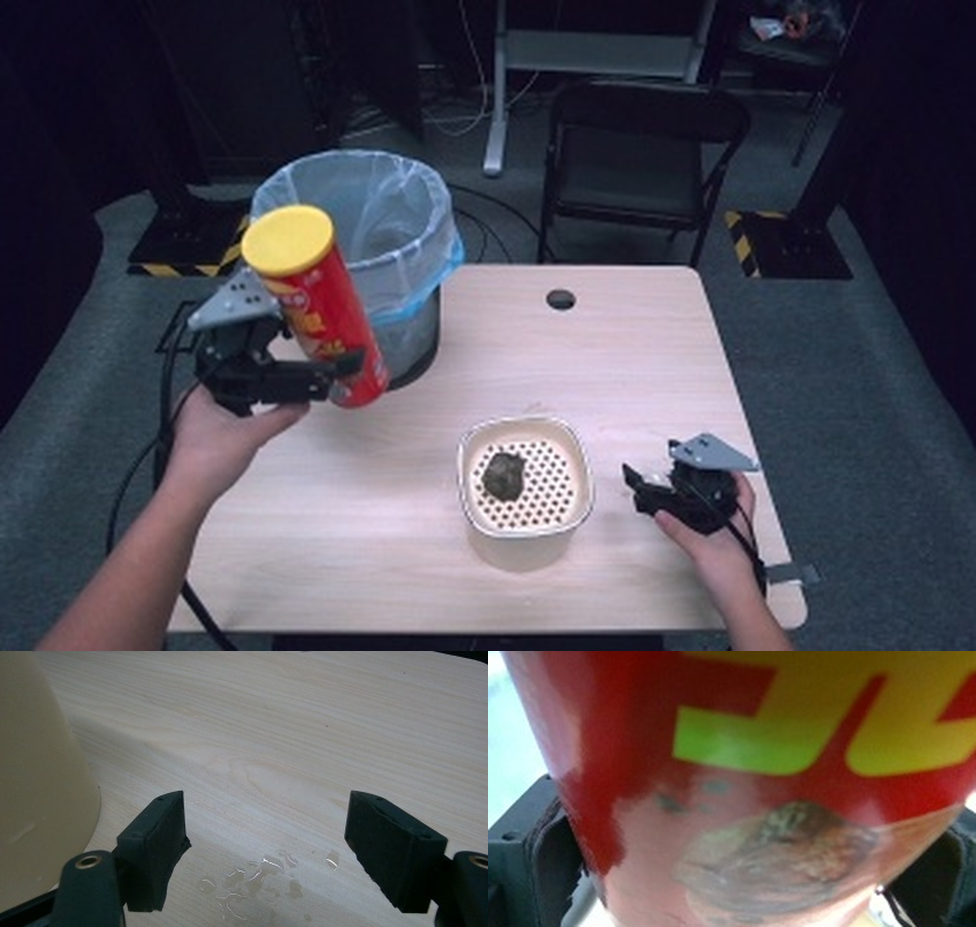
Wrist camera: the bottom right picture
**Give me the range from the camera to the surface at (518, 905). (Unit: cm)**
7.0 cm

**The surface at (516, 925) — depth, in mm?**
71 mm

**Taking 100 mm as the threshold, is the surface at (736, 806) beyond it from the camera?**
nope

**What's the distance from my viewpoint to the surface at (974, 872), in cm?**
7.7 cm

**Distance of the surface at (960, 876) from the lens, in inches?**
3.1 in

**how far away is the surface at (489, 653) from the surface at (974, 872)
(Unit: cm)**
33.5 cm

